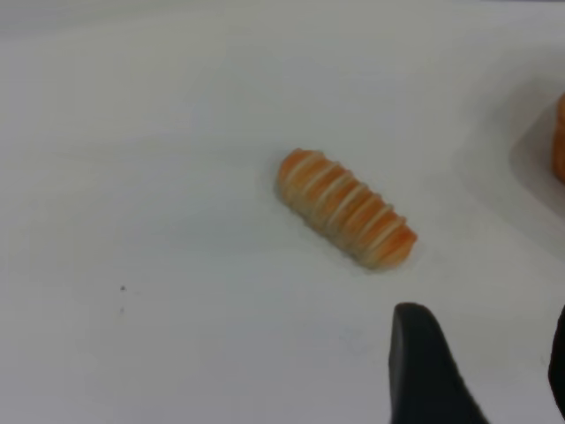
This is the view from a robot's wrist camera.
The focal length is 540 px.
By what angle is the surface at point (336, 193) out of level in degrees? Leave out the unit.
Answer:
6
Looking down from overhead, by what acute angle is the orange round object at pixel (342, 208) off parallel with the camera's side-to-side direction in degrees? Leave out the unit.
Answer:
44
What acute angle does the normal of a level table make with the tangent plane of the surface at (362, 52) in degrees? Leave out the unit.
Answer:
90
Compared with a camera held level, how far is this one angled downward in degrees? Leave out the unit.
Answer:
63
